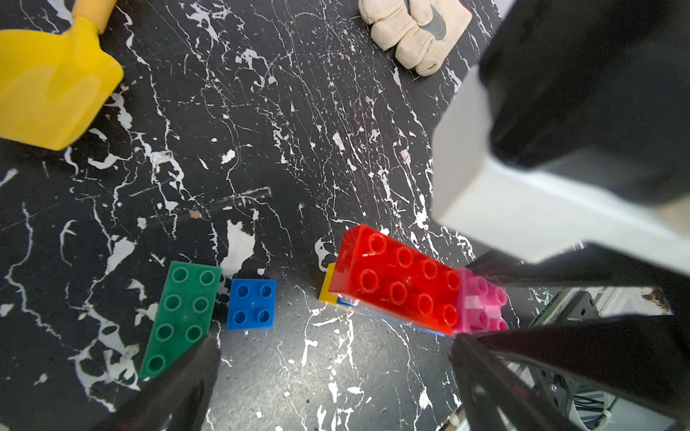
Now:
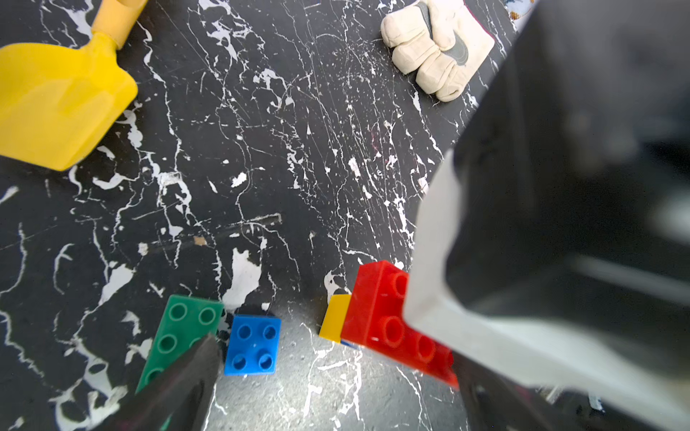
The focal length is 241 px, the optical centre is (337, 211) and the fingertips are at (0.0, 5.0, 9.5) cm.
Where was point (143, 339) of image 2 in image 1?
[149, 303]
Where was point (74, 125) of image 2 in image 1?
[64, 108]
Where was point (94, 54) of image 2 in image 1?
[77, 39]
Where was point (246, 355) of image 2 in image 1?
[245, 311]
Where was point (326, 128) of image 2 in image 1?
[309, 105]
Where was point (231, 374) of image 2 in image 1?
[233, 329]
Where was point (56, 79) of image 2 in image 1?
[42, 64]
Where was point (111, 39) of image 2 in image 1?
[92, 23]
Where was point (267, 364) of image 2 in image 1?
[266, 318]
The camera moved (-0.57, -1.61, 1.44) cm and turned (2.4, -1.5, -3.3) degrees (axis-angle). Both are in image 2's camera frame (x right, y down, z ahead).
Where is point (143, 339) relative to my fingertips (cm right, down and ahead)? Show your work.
Same point in image 1: (149, 303)
Lens distortion: small
Without the rotation = (149, 303) rotated by (-2.4, 1.5, 3.3) degrees = (151, 302)
Shift in y = 302 − 339 = -37 px
Pixels from centre = 302 − 211 = 91 px
Depth = (focal length × move down − pixels from centre × move ahead) ÷ shift = (241 × (-1.61) − 91 × 1.44) ÷ (-37) = (-388.01 − 131.04) ÷ (-37) = -519.05 ÷ (-37) = 14.0 cm
Right of the camera ≈ -11.3 cm
Down from the camera ≈ 7.0 cm
Offset = (right, down, depth) − fingertips = (-11.3, 7.0, 14.0) − (0.0, 5.0, 9.5) = (-11.3, 2.0, 4.5) cm
If I closed now, would that point be between the fingertips? no
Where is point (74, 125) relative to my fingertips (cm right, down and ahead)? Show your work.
Same point in image 1: (64, 108)
Lens distortion: small, but non-square pixels can throw off triangulation
Depth ≈ 14.9 cm
Right of the camera ≈ -16.3 cm
Down from the camera ≈ -5.0 cm
Offset = (right, down, depth) − fingertips = (-16.3, -5.0, 14.9) − (0.0, 5.0, 9.5) = (-16.3, -10.0, 5.4) cm
If I closed now, would that point be between the fingertips? no
